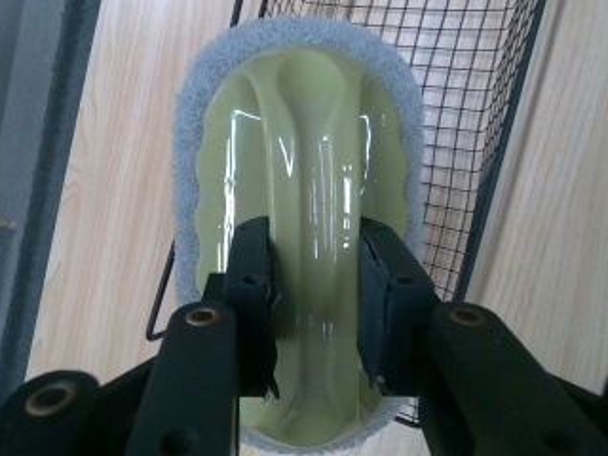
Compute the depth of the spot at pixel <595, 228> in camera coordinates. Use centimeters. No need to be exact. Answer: Approximately 26 cm
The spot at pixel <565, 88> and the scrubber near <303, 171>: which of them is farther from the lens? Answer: The spot at pixel <565, 88>
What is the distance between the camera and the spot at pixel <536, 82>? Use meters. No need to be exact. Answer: Approximately 0.27 m
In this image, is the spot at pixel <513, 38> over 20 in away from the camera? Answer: No
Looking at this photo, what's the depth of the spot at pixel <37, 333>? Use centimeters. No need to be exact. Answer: Approximately 41 cm
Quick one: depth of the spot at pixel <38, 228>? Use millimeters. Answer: Approximately 1279 mm
